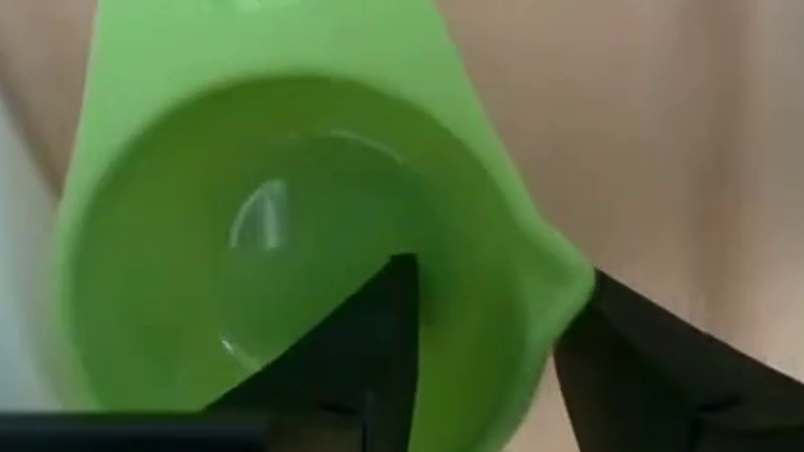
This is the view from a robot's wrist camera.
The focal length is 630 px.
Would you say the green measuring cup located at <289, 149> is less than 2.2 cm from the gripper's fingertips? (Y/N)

N

